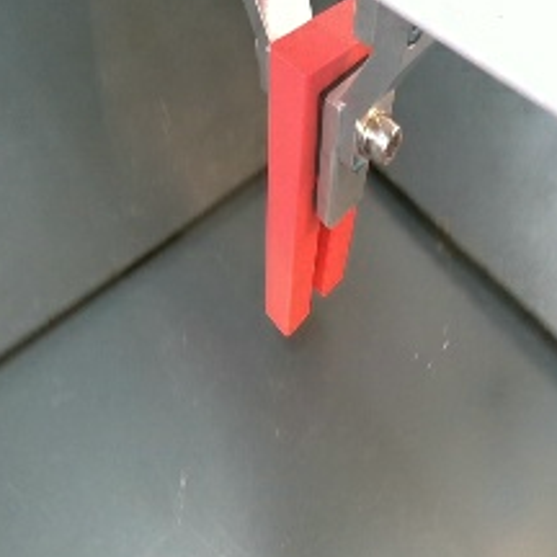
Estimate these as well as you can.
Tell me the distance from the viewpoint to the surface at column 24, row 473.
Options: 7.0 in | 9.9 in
7.0 in
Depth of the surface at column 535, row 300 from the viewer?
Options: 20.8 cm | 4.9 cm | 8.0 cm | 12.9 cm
20.8 cm
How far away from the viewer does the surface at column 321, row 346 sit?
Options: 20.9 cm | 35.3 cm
20.9 cm
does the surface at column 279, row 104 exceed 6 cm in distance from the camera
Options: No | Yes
Yes
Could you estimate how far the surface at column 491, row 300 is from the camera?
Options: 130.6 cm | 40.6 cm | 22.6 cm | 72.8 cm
22.6 cm
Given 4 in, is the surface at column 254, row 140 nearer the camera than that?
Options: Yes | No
No
